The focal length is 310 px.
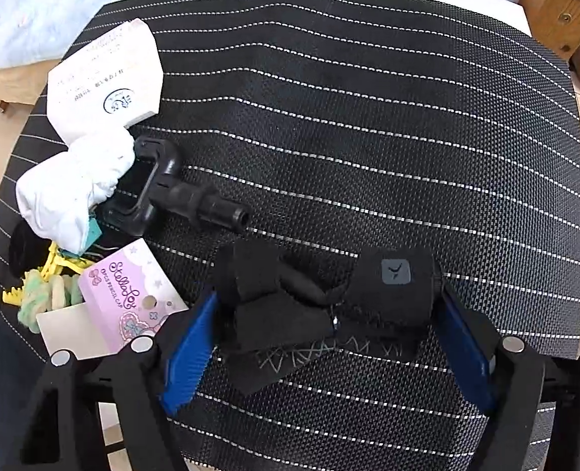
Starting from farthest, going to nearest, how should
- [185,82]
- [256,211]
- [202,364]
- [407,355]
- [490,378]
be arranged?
[185,82] → [256,211] → [407,355] → [202,364] → [490,378]

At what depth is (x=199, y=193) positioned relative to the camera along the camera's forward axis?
12.3cm

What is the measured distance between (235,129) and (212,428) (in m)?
0.14

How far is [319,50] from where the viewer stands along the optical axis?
151 millimetres

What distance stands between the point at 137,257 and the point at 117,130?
71 mm

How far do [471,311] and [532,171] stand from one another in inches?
3.70

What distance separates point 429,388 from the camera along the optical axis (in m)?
0.11

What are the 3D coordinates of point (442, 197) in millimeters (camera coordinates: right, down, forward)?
(67, -16, 125)

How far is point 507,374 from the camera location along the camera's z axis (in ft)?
0.19

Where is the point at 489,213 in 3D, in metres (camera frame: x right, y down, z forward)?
(0.089, -0.008, 0.119)

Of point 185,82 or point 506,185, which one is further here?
point 185,82

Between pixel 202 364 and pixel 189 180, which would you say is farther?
pixel 189 180

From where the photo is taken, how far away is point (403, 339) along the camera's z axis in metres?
0.10

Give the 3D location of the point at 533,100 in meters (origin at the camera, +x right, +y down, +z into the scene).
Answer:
(0.142, -0.076, 0.127)

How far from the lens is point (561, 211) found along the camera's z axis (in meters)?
0.12

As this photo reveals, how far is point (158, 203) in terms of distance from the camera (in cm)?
13.1

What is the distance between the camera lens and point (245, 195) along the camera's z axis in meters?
0.14

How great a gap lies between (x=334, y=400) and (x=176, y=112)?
16.5cm

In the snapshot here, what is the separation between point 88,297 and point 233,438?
9.0 cm

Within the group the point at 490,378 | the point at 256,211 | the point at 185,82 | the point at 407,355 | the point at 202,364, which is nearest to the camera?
the point at 490,378

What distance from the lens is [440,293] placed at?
0.10 m

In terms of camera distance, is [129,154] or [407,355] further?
[129,154]

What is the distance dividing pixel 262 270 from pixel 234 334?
25 mm
